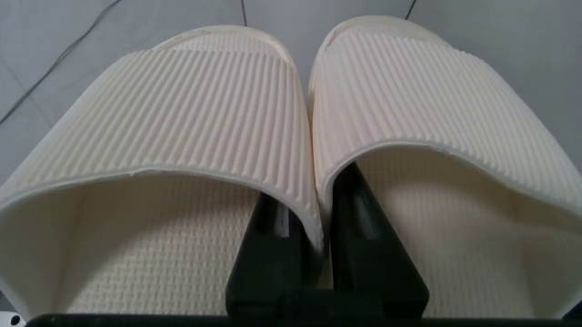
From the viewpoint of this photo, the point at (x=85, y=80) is 79.9 cm away.
